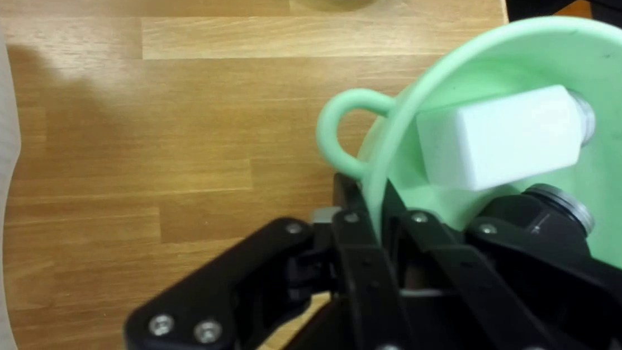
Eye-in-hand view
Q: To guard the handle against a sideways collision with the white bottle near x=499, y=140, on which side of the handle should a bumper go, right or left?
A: right
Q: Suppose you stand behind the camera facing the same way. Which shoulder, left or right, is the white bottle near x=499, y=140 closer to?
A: right
